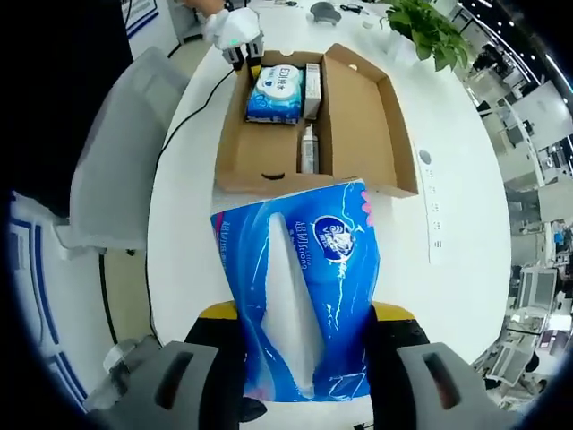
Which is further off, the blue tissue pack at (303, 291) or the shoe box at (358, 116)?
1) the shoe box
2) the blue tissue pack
1)
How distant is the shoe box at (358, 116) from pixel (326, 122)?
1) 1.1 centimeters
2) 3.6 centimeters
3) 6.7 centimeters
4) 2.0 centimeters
3)
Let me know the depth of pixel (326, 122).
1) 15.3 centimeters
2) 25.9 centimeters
2)
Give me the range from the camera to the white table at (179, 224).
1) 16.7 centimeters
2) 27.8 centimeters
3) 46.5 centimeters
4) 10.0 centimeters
2)
